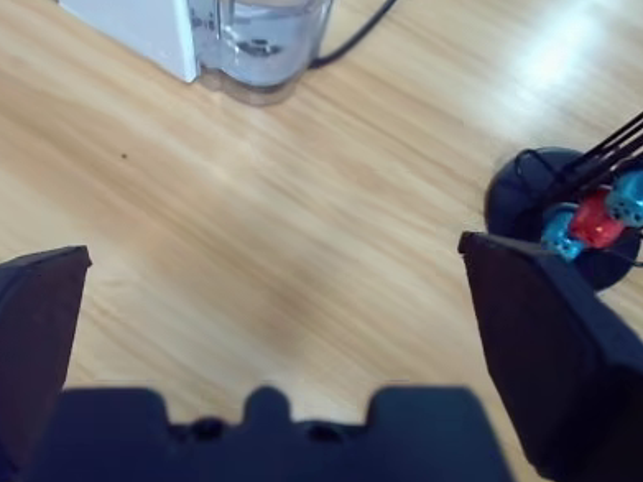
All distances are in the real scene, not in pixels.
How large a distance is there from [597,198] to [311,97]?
0.659 feet

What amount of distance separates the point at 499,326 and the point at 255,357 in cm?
22.6

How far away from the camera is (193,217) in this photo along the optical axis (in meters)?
0.333

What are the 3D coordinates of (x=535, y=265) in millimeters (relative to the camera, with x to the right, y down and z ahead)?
(39, 5, 96)

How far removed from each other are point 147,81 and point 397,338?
0.260m

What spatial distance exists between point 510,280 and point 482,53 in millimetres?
361

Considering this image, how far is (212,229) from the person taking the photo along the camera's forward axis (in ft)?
1.092

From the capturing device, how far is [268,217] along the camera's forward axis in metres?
0.343

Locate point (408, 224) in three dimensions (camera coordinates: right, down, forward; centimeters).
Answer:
(6.1, -1.1, 35.9)

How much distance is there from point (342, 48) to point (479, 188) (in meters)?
0.149

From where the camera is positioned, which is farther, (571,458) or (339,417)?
(339,417)

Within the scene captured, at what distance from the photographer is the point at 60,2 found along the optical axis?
36.6 cm

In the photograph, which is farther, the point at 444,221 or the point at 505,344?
the point at 444,221

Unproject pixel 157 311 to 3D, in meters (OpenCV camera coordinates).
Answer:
(-0.107, 0.046, 0.308)

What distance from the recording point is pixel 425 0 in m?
0.424

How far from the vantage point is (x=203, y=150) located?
0.351m

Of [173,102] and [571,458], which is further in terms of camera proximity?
[173,102]

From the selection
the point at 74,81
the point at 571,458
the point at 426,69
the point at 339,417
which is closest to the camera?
the point at 571,458

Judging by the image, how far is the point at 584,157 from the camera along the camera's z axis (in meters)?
0.354

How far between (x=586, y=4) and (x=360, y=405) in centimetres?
38.7

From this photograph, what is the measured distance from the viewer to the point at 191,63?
346 millimetres

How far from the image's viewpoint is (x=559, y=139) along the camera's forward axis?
1.316ft

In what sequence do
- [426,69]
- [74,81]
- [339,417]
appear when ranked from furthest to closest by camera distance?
[426,69]
[74,81]
[339,417]
